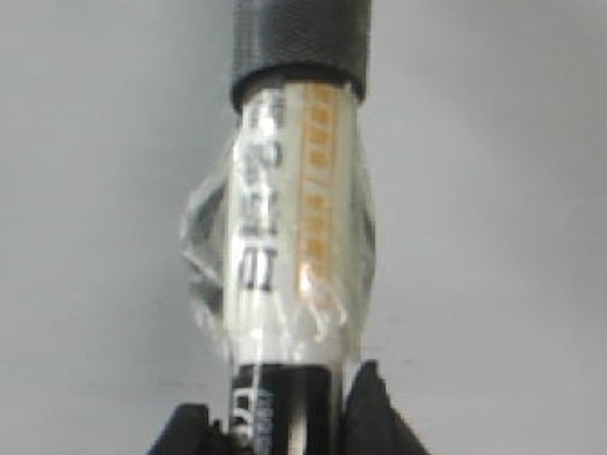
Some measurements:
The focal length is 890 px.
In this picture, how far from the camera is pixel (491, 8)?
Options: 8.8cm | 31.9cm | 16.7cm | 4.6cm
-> 16.7cm
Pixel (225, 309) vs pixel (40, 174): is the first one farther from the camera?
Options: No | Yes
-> No
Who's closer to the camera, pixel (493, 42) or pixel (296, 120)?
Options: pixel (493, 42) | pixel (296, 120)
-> pixel (296, 120)
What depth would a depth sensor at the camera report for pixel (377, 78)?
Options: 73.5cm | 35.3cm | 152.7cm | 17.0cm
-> 17.0cm
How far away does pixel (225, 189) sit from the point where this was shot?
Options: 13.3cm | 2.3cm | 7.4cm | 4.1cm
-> 13.3cm
